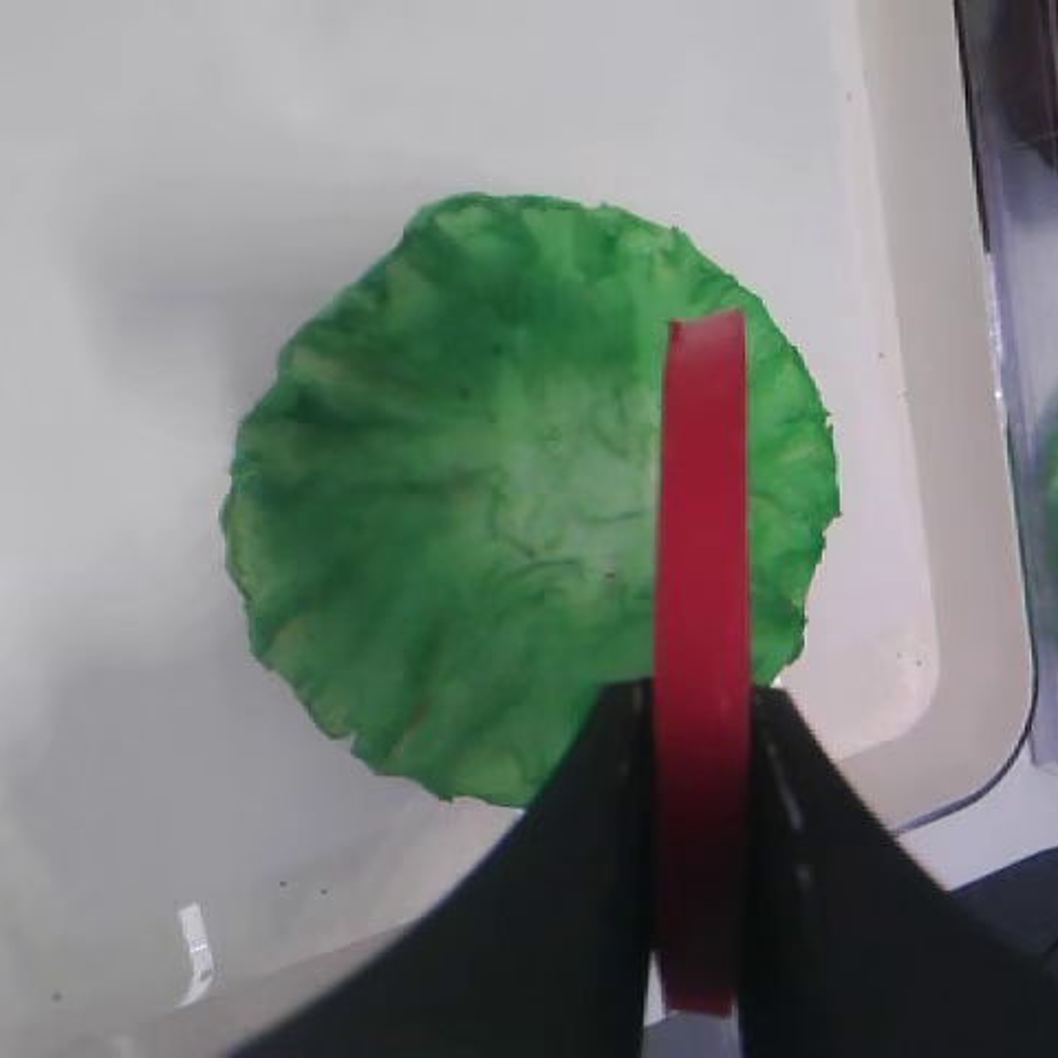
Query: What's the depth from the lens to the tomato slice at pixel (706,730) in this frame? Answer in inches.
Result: About 4 in from the camera.
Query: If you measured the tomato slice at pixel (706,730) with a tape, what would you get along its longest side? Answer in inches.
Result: Around 3 in, longest side.
